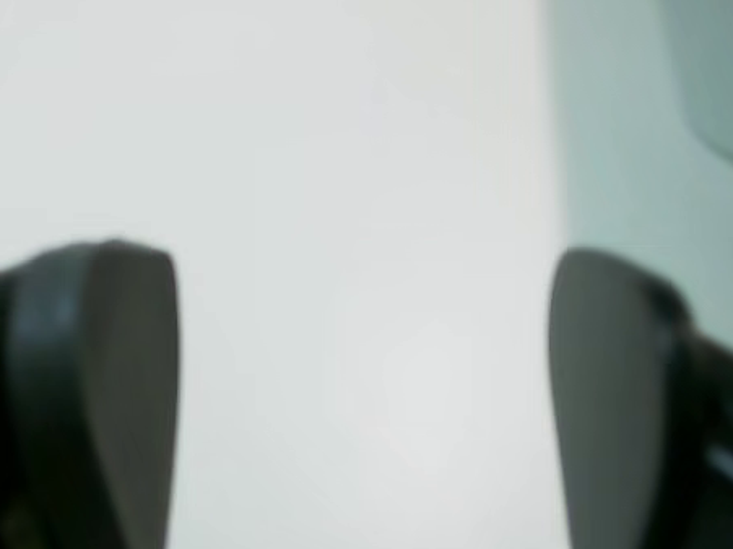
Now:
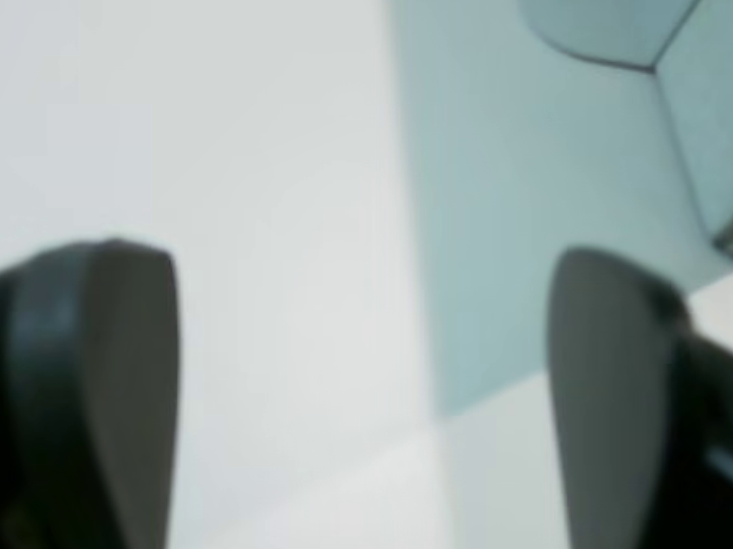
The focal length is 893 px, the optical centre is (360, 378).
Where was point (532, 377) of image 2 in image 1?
hidden
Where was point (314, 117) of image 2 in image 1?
[480, 211]
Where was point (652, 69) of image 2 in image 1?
out of view
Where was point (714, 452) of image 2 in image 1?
on the gripper
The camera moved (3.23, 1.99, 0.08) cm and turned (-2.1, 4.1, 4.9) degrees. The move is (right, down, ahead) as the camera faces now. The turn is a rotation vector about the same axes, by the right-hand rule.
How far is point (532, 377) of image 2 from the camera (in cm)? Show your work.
Match in image 1: hidden, so can't triangulate
Estimated depth ≈ 30.4 cm
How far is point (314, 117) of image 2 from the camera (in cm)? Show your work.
Match in image 1: (480, 211)
Lens distortion: small
With the camera's turn undone = (480, 211) rotated by (2.1, -4.1, -4.9) degrees = (400, 171)
Parallax in x = 400 − 314 = 86 px
Pixels from centre = 400 − 360 = 40 px
Depth = (focal length × move right − pixels from centre × move ahead) ÷ parallax = (893 × 3.23 − 40 × 0.08) ÷ 86 = (2884.39 − 3.2) ÷ 86 = 2881.19 ÷ 86 = 33.5 cm
